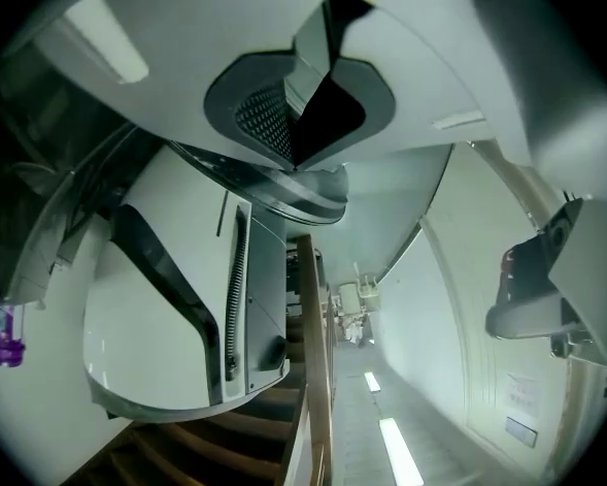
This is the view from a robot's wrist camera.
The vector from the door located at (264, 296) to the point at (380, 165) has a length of 1050 millimeters.
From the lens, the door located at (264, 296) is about 501 millimeters away.
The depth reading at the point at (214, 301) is 326 millimeters.
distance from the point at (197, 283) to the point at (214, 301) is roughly 63 millimeters
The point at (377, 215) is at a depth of 1391 millimeters.
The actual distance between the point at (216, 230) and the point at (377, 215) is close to 1389 millimeters.
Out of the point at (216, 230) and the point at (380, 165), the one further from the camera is the point at (380, 165).
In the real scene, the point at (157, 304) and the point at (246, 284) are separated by 250 millimeters, point to point.
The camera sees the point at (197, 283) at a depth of 302 millimeters.
